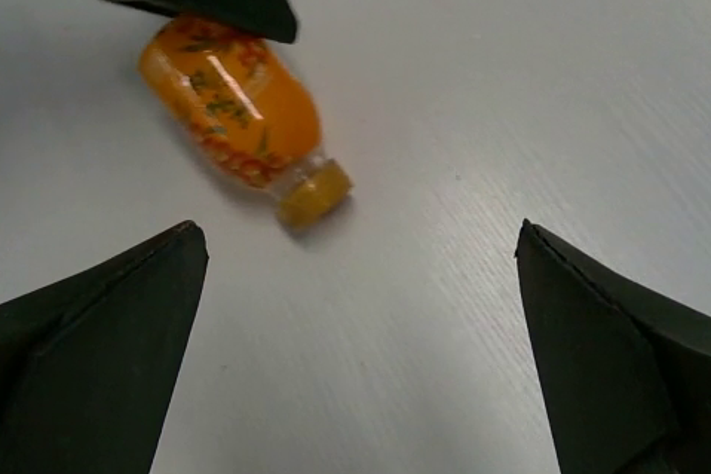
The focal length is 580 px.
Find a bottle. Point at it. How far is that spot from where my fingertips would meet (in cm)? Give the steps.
Where the fingertips would meet: pixel (360, 237), depth: about 14.9 cm
Bottle: pixel (251, 115), depth: about 27.0 cm
Forward = object depth - fingertip depth = 27.0 - 14.9 = 12.1 cm
Right of the fingertips: about -5.6 cm
Down from the fingertips: about -4.3 cm
Distance = sqrt(forward^2 + right^2 + down^2) = sqrt(12.1^2 + (-5.6)^2 + (-4.3)^2) = 14.0 cm
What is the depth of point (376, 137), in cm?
33.6
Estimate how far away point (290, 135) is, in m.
0.277
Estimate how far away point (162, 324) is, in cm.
12.1
